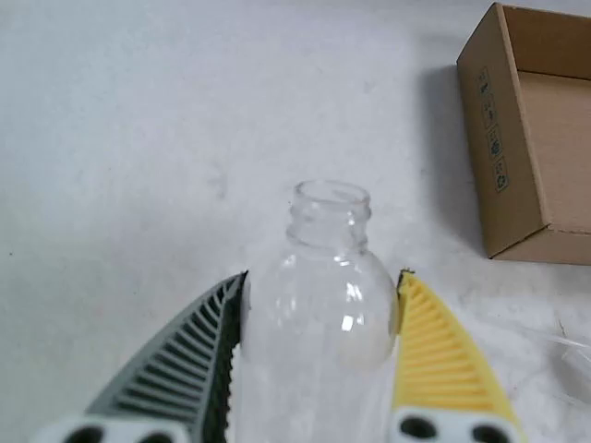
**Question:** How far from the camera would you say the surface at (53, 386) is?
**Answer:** Approximately 19.0 cm.

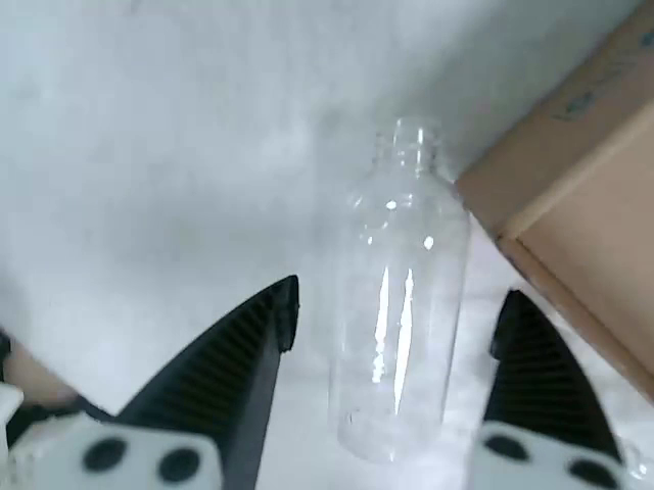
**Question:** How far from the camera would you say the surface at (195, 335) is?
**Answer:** Approximately 18.5 cm.

